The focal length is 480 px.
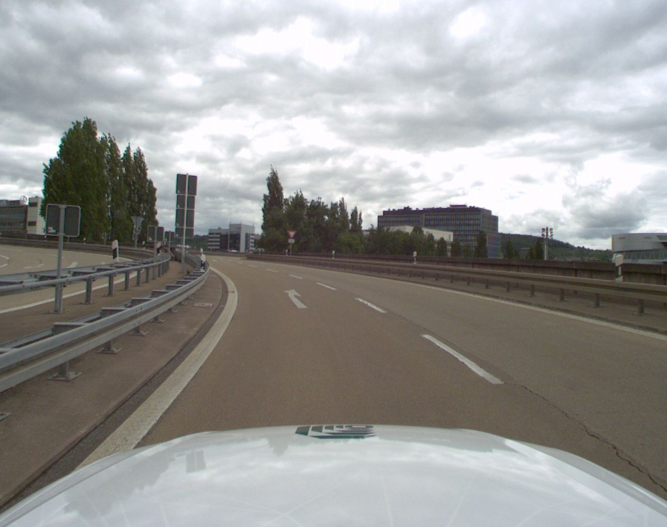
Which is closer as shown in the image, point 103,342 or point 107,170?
point 103,342

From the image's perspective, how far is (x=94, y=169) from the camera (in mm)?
55879

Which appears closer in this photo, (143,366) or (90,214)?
(143,366)

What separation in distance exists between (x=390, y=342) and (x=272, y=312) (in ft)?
14.8

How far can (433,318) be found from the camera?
10.1 metres

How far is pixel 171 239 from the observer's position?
23506 mm

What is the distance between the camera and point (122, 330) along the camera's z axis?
20.0ft

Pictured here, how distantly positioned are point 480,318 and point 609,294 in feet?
9.52

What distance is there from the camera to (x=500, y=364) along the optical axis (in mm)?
6210

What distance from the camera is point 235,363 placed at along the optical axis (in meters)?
6.50

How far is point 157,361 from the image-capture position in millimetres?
6401

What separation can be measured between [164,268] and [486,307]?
40.2 feet

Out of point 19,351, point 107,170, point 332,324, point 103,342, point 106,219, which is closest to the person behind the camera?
point 19,351

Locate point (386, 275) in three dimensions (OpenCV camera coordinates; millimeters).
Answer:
(2644, 606, 24238)

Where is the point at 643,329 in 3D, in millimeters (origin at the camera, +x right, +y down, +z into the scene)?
(5446, 1145, 8513)

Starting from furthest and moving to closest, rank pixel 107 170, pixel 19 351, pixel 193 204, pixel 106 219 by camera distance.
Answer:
pixel 107 170
pixel 106 219
pixel 193 204
pixel 19 351

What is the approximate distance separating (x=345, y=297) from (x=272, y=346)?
712 centimetres

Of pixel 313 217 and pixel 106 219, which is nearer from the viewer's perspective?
pixel 313 217

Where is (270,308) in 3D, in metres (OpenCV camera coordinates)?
(-1.63, 1.13, 12.22)

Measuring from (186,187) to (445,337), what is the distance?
48.0ft

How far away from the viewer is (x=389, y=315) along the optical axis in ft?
34.7

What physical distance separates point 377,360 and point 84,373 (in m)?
3.66

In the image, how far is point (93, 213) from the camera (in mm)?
56290
